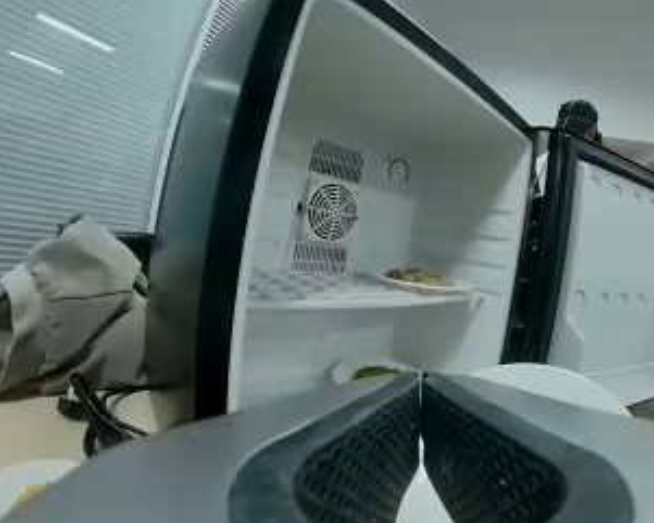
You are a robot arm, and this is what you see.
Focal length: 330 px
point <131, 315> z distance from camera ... 0.51 meters
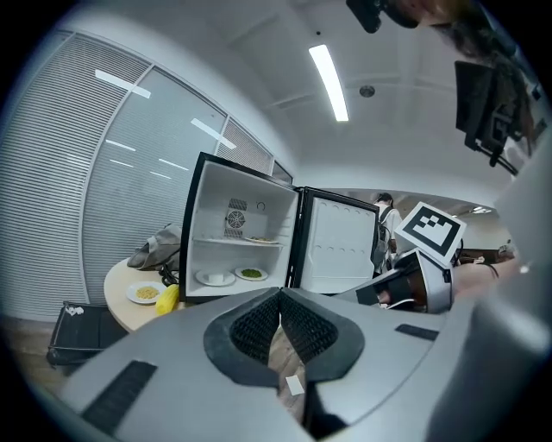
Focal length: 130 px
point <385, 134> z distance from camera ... 1.99 meters
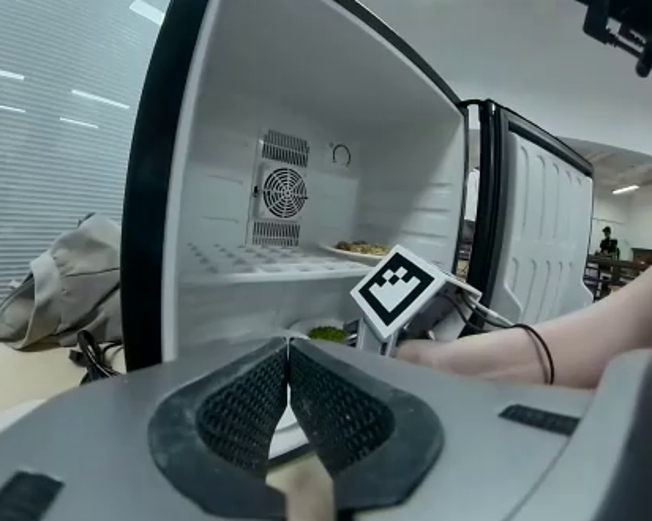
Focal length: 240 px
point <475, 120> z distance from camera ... 0.32 meters
